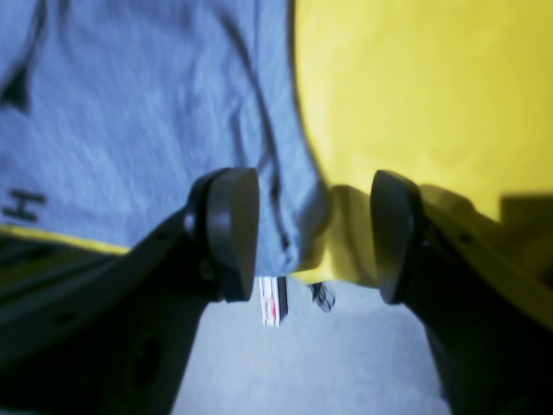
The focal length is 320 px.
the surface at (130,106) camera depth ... 20.6 cm
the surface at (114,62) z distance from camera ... 20.3 cm
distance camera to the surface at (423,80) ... 14.3 cm
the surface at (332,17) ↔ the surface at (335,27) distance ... 0.5 cm
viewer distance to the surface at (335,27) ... 15.4 cm
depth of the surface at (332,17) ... 15.4 cm
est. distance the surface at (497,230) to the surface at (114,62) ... 23.6 cm
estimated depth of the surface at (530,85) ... 12.7 cm
